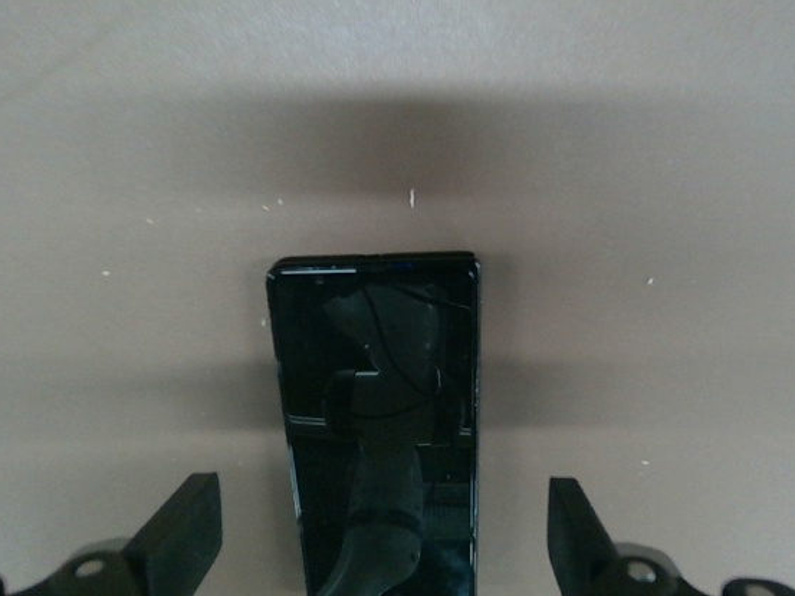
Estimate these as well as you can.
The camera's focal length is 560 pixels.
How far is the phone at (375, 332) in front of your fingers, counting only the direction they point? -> Looks like 0.031 meters.
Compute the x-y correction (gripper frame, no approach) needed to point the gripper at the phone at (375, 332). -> It's 0.006 meters left and 0.041 meters up.
